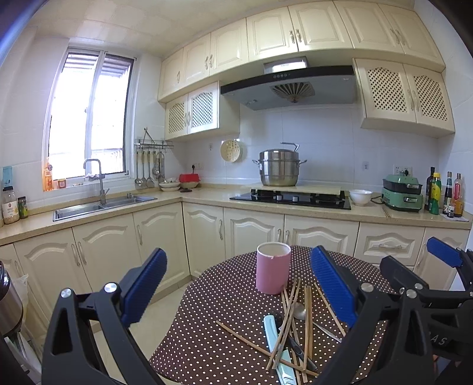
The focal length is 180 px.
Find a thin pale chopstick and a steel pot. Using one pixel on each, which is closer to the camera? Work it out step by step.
Thin pale chopstick: pixel (262, 350), depth ≈ 23.3 cm
Steel pot: pixel (278, 165), depth ≈ 120.0 cm
Compare the depths: 23.3 < 120.0
Answer: thin pale chopstick
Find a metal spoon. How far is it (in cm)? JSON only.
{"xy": [299, 310], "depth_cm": 33.2}
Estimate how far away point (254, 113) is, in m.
1.65
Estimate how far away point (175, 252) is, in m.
1.42
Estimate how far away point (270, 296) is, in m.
0.40
